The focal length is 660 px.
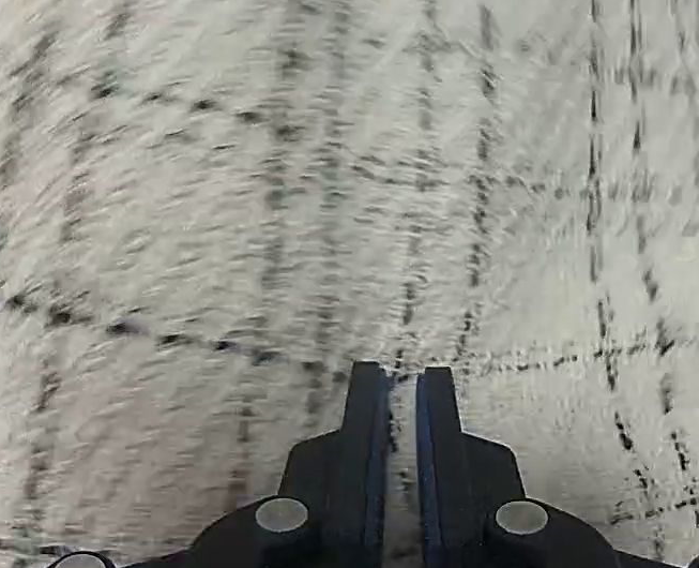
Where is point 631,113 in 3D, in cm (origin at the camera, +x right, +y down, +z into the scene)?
(8.3, -5.0, 17.8)

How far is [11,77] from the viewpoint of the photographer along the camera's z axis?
0.141m

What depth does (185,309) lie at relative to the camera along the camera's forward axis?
0.142 metres

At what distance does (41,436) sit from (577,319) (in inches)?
5.04

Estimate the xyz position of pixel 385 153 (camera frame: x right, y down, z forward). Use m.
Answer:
(0.009, -0.032, 0.159)

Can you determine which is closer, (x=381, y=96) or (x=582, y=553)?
(x=582, y=553)

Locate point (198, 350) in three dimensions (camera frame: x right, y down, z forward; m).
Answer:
(-0.033, 0.015, 0.141)

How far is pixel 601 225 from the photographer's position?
16.7cm

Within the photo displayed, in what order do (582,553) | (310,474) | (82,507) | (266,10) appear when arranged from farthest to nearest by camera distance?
(266,10), (82,507), (310,474), (582,553)

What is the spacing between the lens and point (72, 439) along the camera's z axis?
131 mm

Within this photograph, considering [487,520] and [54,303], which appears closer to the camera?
[487,520]

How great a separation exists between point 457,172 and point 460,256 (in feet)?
0.071

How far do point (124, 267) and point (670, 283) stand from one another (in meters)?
0.140

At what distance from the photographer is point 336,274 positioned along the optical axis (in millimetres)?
150

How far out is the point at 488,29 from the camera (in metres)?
0.172

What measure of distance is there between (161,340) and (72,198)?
0.038 m

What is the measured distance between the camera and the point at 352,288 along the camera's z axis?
150mm

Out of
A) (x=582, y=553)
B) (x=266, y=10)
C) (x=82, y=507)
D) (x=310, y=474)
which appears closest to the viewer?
(x=582, y=553)

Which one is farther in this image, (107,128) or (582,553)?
(107,128)

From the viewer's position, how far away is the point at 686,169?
18.0 cm

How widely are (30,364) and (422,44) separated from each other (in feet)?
0.413

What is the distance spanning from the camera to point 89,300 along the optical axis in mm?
137

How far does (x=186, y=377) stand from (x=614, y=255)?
112 millimetres
